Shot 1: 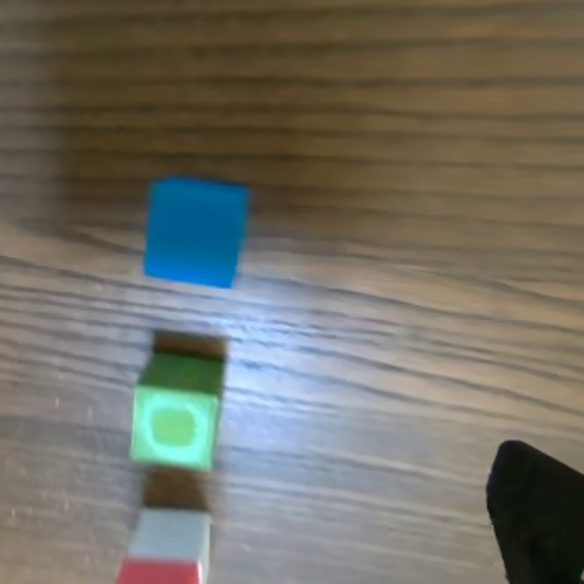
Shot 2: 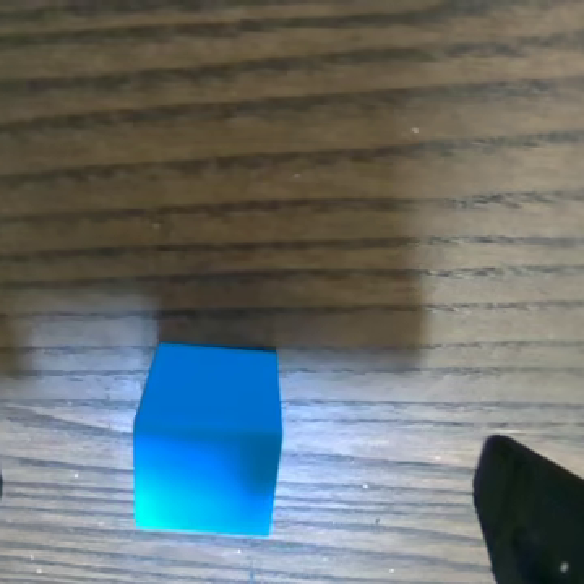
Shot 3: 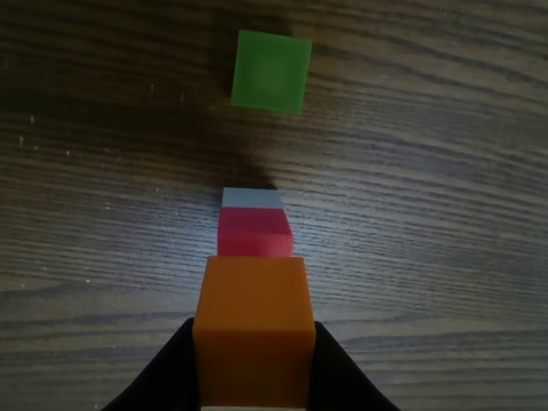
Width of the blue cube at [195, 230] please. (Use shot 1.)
0.027 meters
